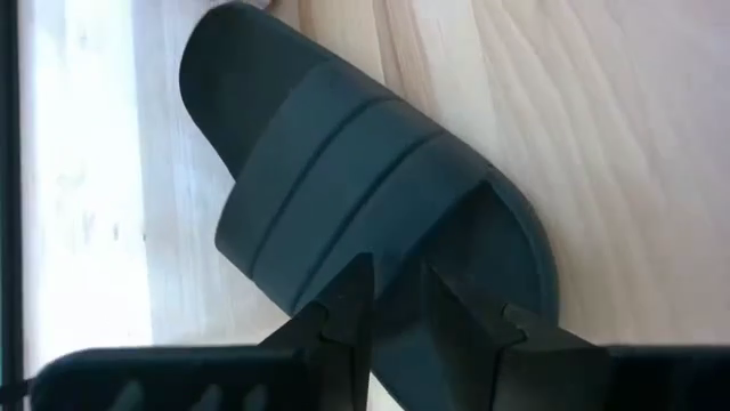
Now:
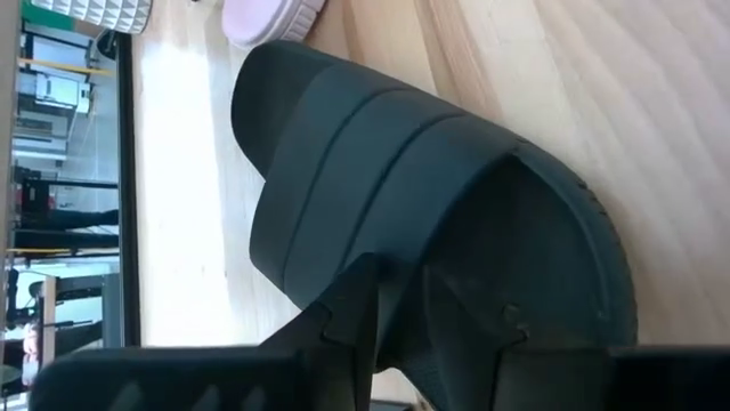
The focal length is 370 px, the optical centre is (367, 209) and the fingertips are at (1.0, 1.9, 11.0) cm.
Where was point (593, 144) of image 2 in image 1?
[509, 150]
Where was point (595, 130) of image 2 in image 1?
[511, 140]
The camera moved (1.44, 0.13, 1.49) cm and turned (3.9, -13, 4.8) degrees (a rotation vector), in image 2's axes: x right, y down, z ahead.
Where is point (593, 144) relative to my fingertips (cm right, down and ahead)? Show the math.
Match in image 1: (509, 150)
Lens distortion: small, but the shift is too small to rely on once the turn is undone
Estimated depth ≈ 11.9 cm
Right of the camera = (x - centre x) × depth / focal length = (593 - 367) × 11.9 / 370 = 7.3 cm
Down from the camera = (y - centre y) × depth / focal length = (144 - 209) × 11.9 / 370 = -2.1 cm
Offset = (right, down, depth) - fingertips = (7.3, -2.1, 11.9) - (1.0, 1.9, 11.0) = (6.3, -4.0, 0.9) cm
Is that point where the fingertips would close? no
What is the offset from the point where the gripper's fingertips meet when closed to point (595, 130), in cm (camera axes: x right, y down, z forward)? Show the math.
Match in image 1: (511, 140)
Lens distortion: small, but the shift is too small to rely on once the turn is undone
Estimated depth ≈ 11.9 cm
Right of the camera = (x - centre x) × depth / focal length = (595 - 367) × 11.9 / 370 = 7.3 cm
Down from the camera = (y - centre y) × depth / focal length = (130 - 209) × 11.9 / 370 = -2.5 cm
Offset = (right, down, depth) - fingertips = (7.3, -2.5, 11.9) - (1.0, 1.9, 11.0) = (6.3, -4.4, 0.9) cm
Is that point where the fingertips would close? no
